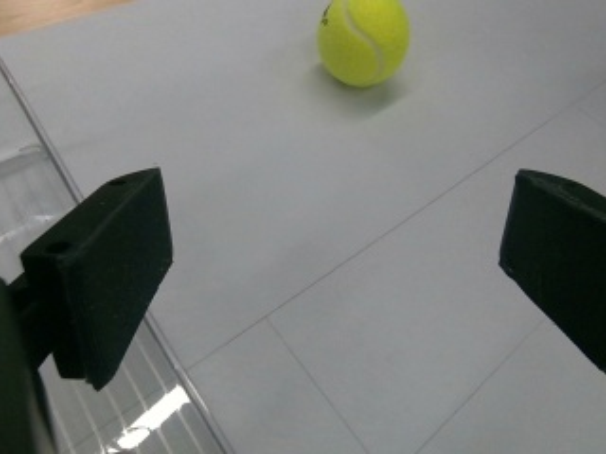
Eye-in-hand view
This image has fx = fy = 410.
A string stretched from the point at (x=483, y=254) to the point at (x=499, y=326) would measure 1.8 inches.
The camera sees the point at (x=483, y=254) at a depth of 9.6 inches.
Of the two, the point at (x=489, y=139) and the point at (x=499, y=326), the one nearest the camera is the point at (x=499, y=326).
